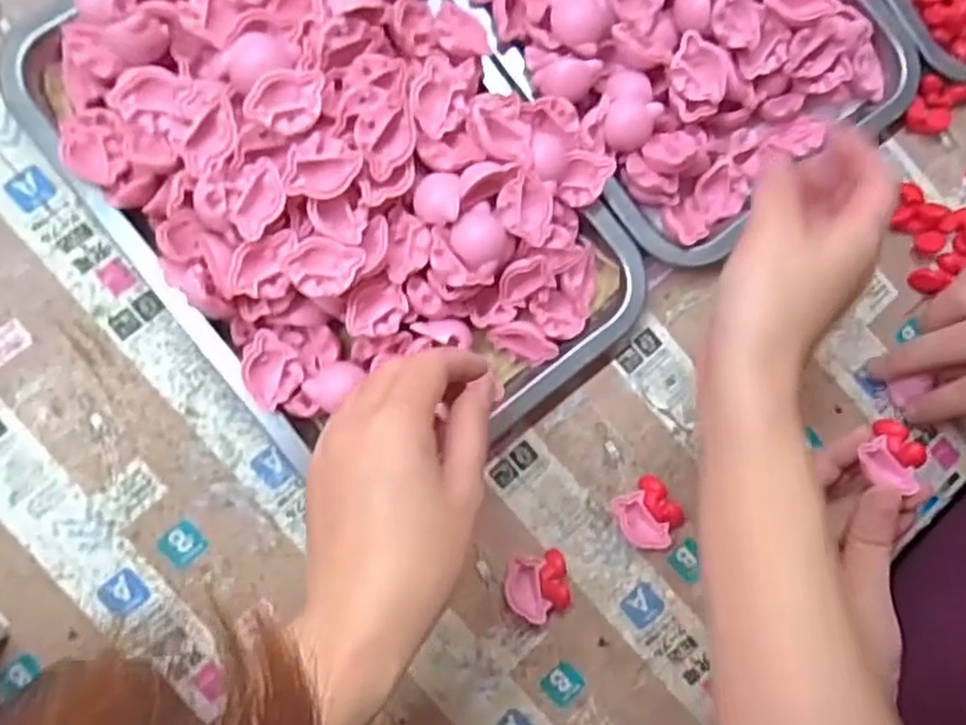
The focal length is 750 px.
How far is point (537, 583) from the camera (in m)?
0.388
